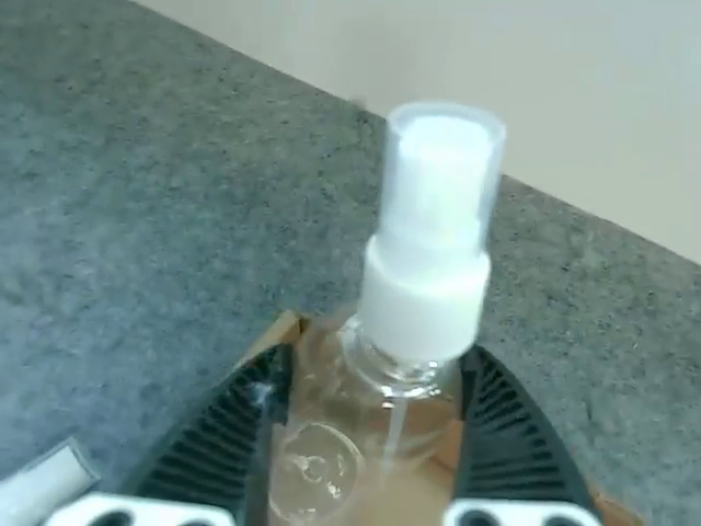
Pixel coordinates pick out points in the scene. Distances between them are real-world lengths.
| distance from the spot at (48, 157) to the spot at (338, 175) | 0.151 m. |
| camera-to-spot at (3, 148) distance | 0.257 m. |
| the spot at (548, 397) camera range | 0.210 m. |
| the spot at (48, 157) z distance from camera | 0.257 m. |
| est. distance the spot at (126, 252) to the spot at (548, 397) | 0.198 m. |
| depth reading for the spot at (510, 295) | 0.240 m. |
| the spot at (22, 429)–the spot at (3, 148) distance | 0.157 m. |
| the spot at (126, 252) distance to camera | 0.228 m. |
